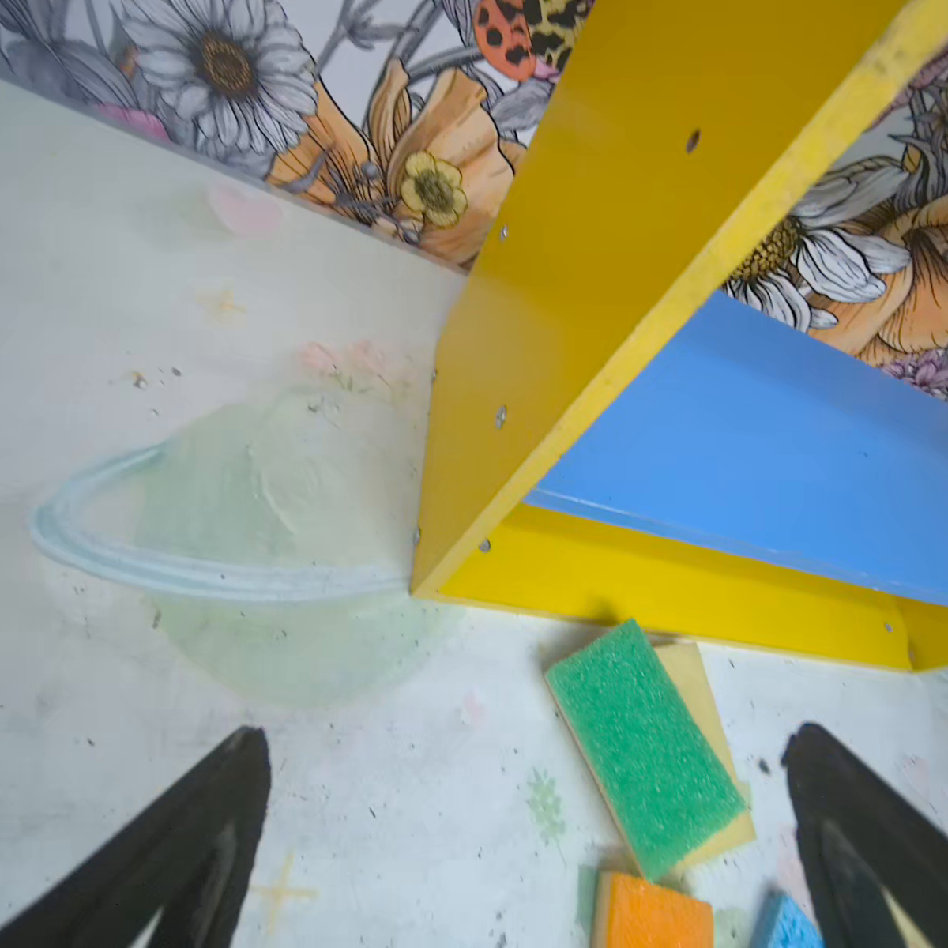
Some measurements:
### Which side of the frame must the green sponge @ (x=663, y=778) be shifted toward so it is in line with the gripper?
Left.

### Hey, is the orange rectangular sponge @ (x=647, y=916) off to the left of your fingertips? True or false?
False.

